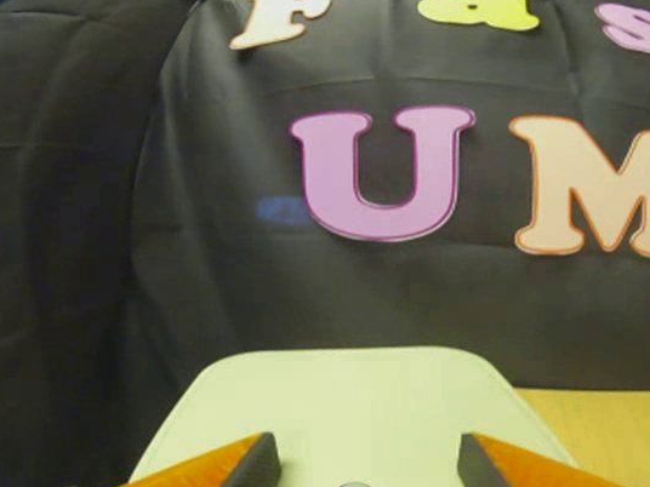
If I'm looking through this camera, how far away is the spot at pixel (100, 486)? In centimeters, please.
56.1
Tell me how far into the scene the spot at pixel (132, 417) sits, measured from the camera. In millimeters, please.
717
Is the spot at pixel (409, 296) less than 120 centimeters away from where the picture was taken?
Yes
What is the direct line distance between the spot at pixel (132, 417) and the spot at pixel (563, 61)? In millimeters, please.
1217
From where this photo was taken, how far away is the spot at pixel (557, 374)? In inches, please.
23.1
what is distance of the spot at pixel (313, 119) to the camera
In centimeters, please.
67.8
